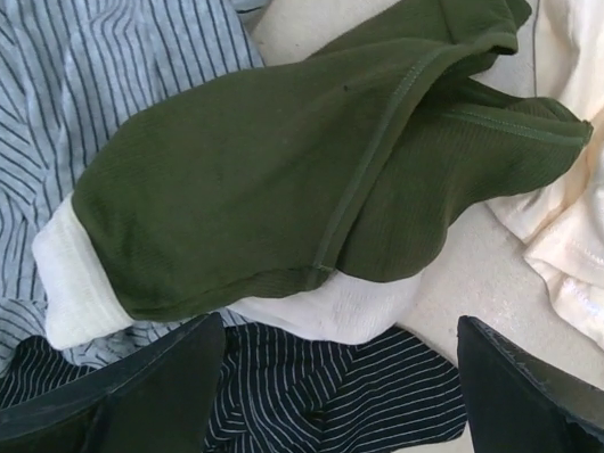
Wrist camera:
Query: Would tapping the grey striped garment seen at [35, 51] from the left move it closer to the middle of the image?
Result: Yes.
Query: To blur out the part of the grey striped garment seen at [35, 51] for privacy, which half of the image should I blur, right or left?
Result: Left.
